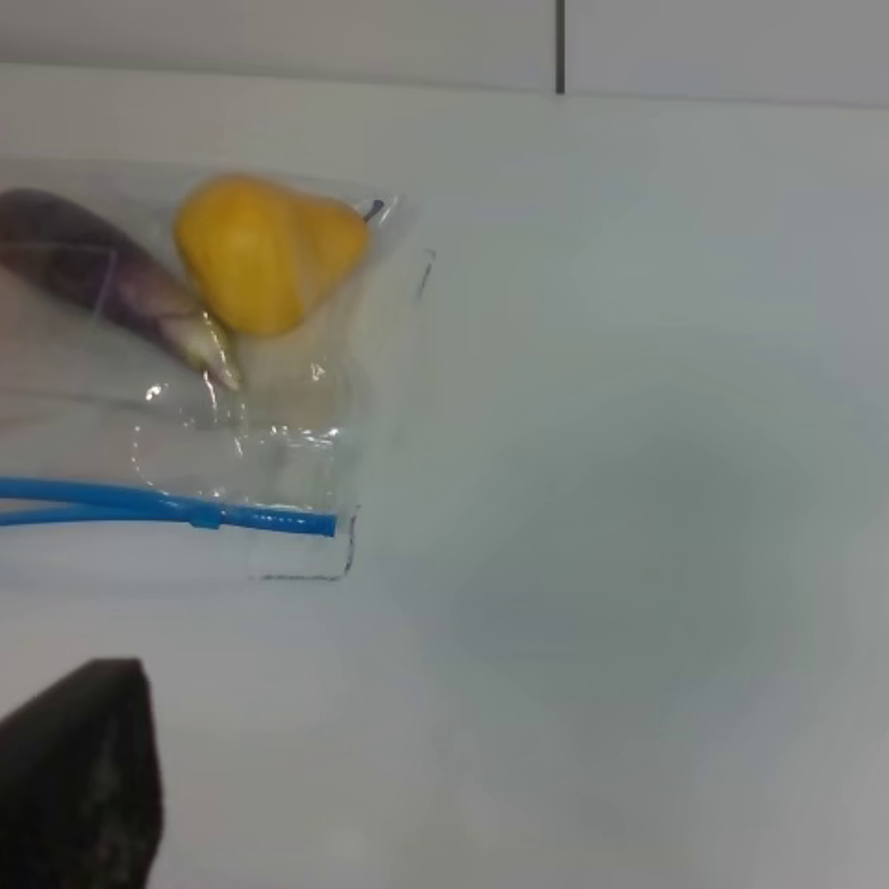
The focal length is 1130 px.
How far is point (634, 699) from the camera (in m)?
0.425
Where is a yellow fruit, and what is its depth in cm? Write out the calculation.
Position in the image: (267, 249)
Edge pixels: (206, 184), (321, 299)
Apparent span = sqrt((321 - 206)^2 + (299 - 184)^2) = 163 px
Actual span: about 7.3 cm
Depth = focal length * actual span / apparent span = 1130 * 7.3 / 163 = 50.6 cm
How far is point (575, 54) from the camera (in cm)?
68.0
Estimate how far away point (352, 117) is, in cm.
67.8
